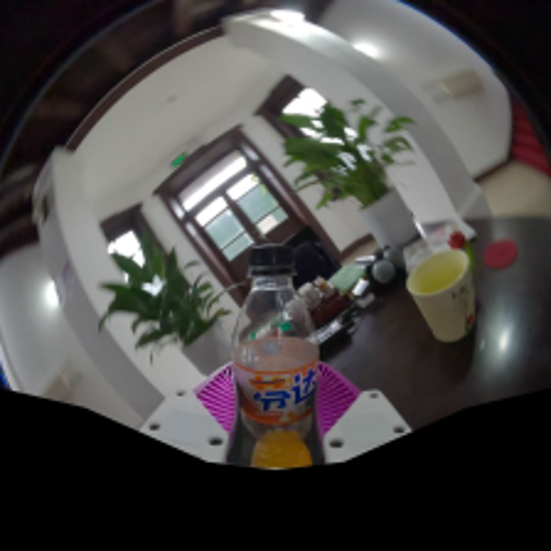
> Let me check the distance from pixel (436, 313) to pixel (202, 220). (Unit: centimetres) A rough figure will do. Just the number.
410
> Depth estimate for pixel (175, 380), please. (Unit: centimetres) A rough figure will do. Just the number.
116
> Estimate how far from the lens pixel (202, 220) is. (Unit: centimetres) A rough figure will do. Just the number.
381
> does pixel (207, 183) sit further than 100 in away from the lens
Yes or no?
yes
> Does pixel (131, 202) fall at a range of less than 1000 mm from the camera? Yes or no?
no
